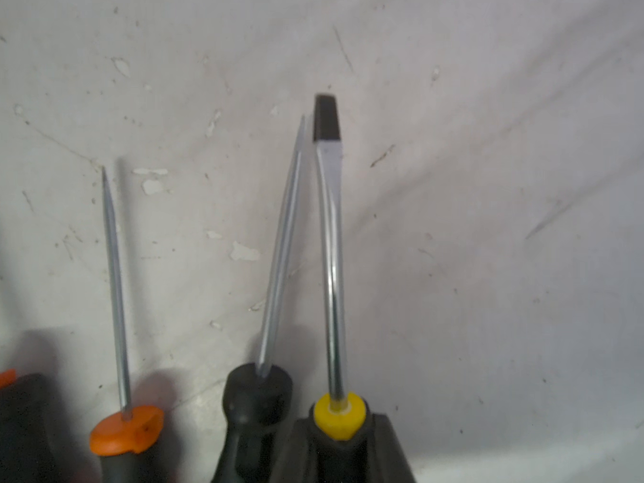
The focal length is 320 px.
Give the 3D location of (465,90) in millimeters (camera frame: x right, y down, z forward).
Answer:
(46, -45, 102)

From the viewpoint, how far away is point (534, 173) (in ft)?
0.33

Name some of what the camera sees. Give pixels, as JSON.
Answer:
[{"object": "yellow-collared screwdriver", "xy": [335, 270]}]

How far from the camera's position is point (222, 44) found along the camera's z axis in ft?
0.35

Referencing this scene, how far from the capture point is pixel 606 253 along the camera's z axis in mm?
101

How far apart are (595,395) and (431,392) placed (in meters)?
0.06

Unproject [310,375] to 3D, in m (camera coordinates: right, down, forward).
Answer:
(-0.004, 0.043, 0.108)

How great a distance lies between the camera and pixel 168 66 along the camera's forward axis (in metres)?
0.11

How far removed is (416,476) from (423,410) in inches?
0.89

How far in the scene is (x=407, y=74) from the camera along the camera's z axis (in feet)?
0.34

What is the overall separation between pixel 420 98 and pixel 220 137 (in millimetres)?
65

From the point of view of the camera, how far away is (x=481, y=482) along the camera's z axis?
0.350ft

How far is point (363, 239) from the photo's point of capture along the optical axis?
10.6 cm

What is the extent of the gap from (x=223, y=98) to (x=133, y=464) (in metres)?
0.11

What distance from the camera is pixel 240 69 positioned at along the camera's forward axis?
10.6 cm
